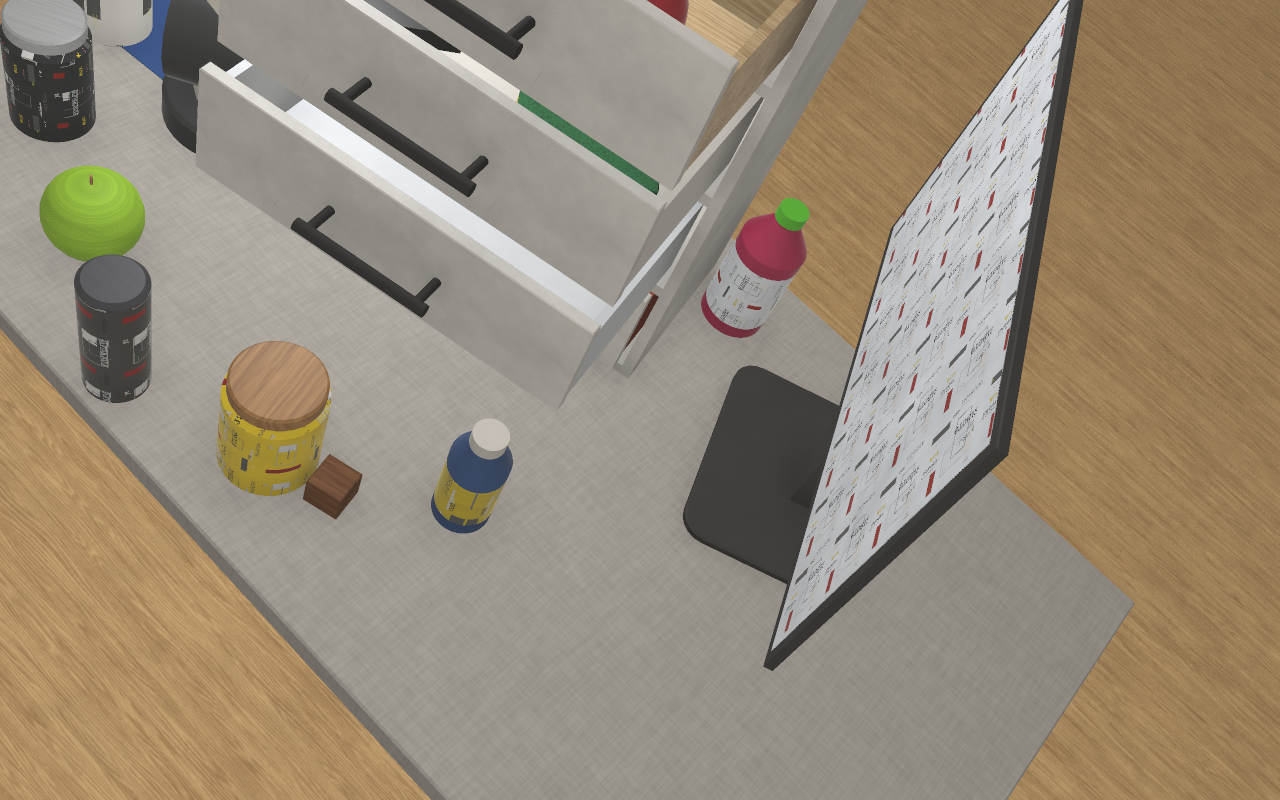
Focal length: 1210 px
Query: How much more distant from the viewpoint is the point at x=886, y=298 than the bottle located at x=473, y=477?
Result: ~14.6 centimetres
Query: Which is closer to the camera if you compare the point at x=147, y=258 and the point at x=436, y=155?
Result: the point at x=436, y=155
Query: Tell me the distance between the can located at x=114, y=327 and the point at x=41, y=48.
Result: ~29.1 centimetres
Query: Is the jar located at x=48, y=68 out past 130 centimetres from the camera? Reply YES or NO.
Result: NO
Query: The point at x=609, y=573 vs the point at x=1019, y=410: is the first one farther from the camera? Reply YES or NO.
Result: NO
